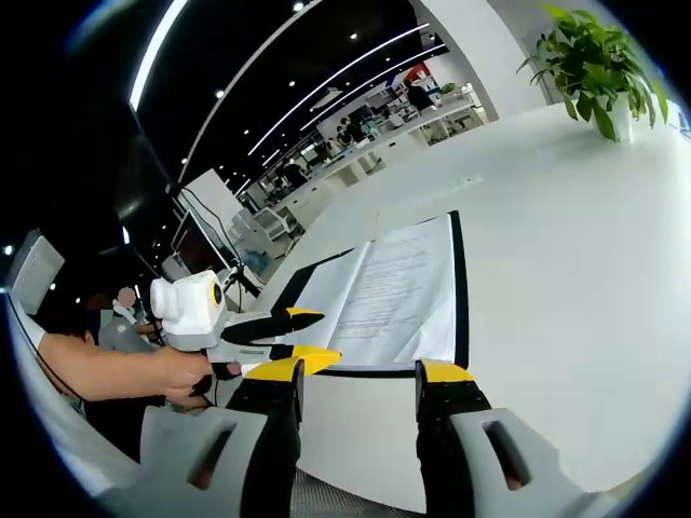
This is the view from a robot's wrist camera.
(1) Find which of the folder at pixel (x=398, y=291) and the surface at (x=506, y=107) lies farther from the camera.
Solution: Probably the surface at (x=506, y=107).
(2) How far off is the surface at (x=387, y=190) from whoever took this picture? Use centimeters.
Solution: Maybe 77.3 centimeters.
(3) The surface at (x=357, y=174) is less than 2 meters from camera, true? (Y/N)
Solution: N
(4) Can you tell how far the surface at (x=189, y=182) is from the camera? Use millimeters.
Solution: Its depth is about 3719 millimeters.
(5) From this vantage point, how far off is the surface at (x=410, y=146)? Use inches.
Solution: Close to 83.7 inches.
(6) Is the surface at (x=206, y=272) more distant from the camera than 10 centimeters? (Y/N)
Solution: Y
